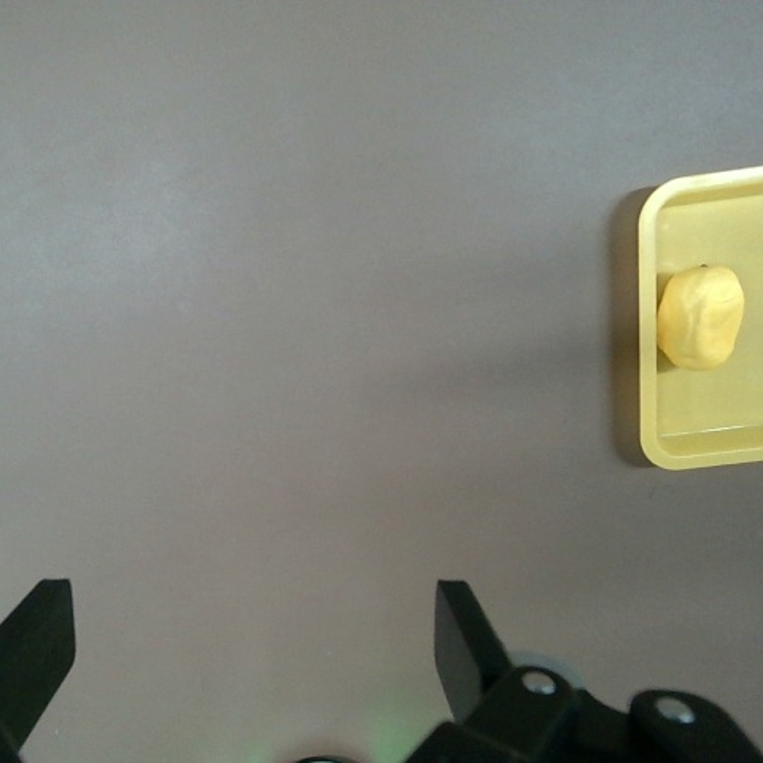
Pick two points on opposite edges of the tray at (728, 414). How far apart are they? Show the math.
Physical size ≈ 25.7 cm
Opposite edges: (718, 172), (718, 463)
Size in the image = 463 - 172 = 291 px
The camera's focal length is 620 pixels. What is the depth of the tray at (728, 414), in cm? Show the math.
Distance from the camera = focal length * physical size / size in the image = 620 * 25.7 / 291 = 54.8 cm
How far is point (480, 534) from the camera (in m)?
0.616
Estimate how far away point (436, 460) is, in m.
0.602
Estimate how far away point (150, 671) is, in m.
0.675
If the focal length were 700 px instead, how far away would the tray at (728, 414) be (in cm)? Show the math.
Distance from the camera = focal length * physical size / size in the image = 700 * 25.7 / 291 = 61.8 cm
